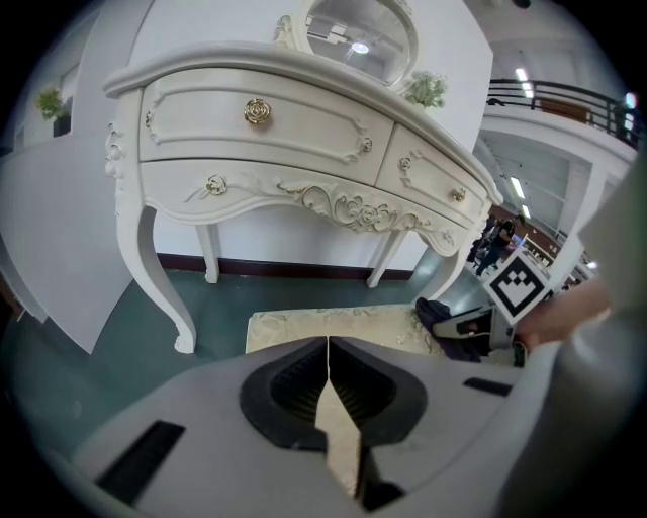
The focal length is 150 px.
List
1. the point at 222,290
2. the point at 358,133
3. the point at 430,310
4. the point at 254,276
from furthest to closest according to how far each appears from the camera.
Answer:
the point at 254,276
the point at 222,290
the point at 430,310
the point at 358,133

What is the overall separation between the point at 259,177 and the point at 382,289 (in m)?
1.007

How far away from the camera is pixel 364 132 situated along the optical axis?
190 mm

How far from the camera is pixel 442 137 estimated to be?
0.188m

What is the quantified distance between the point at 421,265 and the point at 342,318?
1.496 m

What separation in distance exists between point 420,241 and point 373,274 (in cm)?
42.0

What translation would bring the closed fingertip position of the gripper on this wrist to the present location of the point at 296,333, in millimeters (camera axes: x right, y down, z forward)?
(-46, 45, 78)

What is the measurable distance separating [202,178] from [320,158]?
0.169m

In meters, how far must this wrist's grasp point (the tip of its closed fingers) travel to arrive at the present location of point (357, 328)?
0.127

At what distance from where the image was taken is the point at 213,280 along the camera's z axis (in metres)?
0.662

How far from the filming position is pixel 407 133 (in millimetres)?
198

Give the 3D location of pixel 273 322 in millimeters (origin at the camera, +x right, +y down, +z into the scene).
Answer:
(-71, 86, 194)

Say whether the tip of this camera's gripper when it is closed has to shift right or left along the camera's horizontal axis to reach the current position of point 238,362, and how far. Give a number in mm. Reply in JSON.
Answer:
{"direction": "left", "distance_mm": 54}

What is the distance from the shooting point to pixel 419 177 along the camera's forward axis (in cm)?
24.9

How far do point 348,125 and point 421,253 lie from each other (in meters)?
1.108

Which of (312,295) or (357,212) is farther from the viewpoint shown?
(312,295)

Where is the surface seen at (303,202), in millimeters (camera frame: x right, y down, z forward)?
(-34, -90, 230)

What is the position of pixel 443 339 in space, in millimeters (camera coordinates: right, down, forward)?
(200, 136, 202)

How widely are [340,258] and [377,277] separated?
26.9 cm

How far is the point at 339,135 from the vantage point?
186 millimetres

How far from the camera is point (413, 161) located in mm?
229

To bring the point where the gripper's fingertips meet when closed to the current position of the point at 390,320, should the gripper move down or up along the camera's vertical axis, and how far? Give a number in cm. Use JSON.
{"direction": "down", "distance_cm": 5.4}

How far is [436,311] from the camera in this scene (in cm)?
23.2

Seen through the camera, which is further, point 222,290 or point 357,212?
point 222,290

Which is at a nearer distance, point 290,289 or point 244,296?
point 244,296

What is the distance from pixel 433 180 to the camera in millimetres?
254

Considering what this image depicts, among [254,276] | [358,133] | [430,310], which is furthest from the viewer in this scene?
[254,276]
